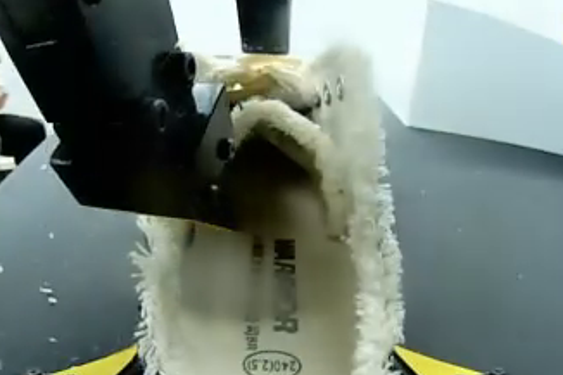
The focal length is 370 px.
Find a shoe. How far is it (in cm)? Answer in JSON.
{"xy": [263, 308], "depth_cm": 12.1}
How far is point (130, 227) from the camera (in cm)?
19.3
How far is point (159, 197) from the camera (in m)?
0.085
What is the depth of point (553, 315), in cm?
14.6
